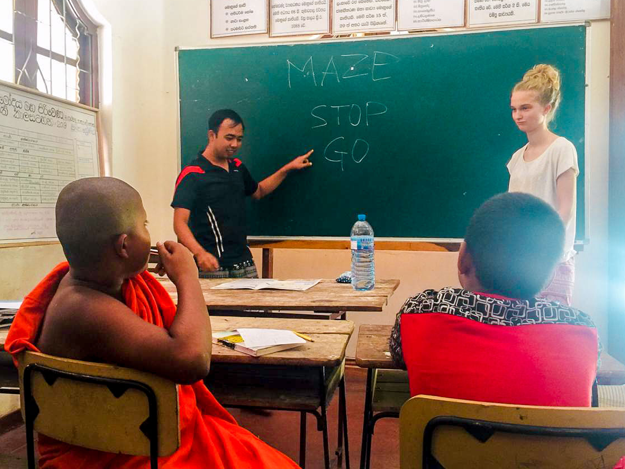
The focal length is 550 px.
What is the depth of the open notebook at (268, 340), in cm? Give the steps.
Opposite edges: (213, 340), (311, 340)
Actual span across the view: about 28.0 cm
Span in pixels = 311 - 213 = 98 px
Depth = focal length * actual span / span in pixels = 550 * 28.0 / 98 = 157.1 cm
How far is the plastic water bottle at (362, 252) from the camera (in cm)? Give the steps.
Opposite edges: (362, 214), (363, 291)
Actual span across the view: about 37.6 cm
Span in pixels = sqrt((363 - 362)^2 + (291 - 214)^2) = 77 px
Depth = focal length * actual span / span in pixels = 550 * 37.6 / 77 = 268.6 cm
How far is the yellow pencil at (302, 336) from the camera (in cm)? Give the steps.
Opposite edges: (294, 331), (313, 341)
Actual span across the view: about 6.4 cm
Span in pixels = sqrt((313 - 294)^2 + (341 - 331)^2) = 21 px
Depth = focal length * actual span / span in pixels = 550 * 6.4 / 21 = 167.6 cm
